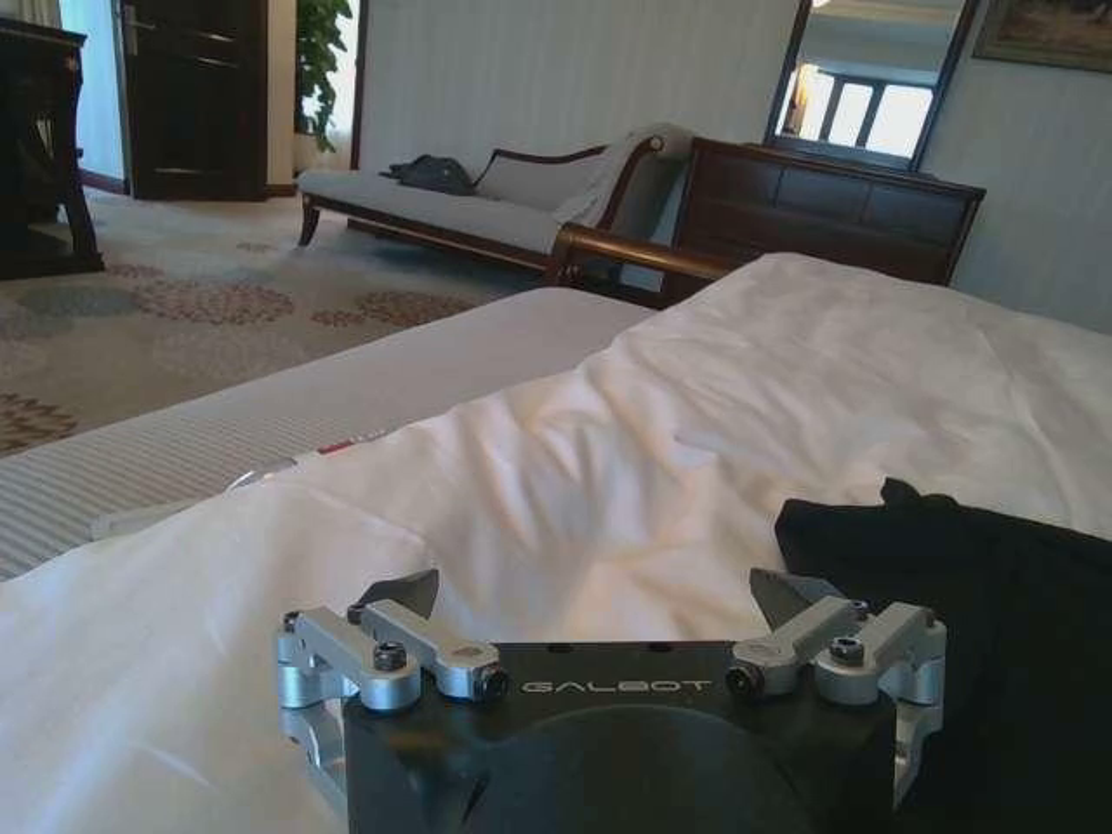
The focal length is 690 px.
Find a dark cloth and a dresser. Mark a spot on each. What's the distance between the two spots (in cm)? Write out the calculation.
Dark cloth: pixel (442, 174), depth ≈ 342.7 cm
Dresser: pixel (758, 200), depth ≈ 277.4 cm
Difference across the image ≈ 143.3 cm
Depth difference = 342.7 − 277.4 = 65.3 cm
Total distance = √(difference across the image² + depth difference²) = √(143.3² + 65.3²) = 157.5 cm
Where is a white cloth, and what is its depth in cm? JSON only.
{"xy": [596, 503], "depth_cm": 38.4}
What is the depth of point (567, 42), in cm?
326.9
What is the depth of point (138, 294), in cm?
231.6
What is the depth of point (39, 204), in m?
2.550
